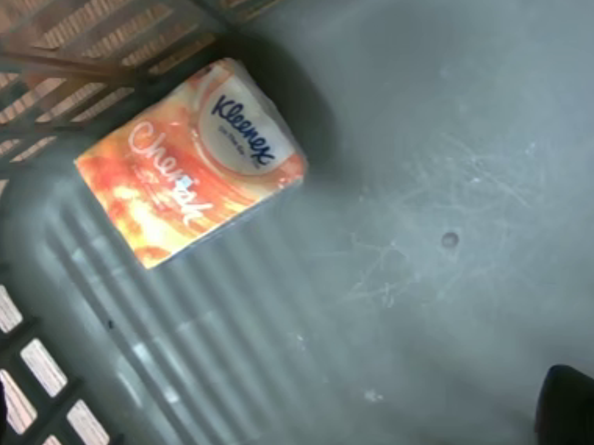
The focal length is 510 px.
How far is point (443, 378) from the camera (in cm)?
23.1
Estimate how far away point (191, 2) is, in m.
0.14
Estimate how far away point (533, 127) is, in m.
0.20
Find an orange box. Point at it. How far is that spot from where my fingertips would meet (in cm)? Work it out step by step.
Where the fingertips would meet: at (256, 395), depth ≈ 9.5 cm
Orange box: at (202, 158), depth ≈ 18.1 cm
Forward = object depth - fingertip depth = 18.1 - 9.5 = 8.6 cm
Right of the fingertips ≈ -2.0 cm
Down from the fingertips ≈ -5.4 cm
Total distance = √(forward² + right² + down²) = √(8.6² + (-2.0)² + (-5.4)²) = 10.3 cm
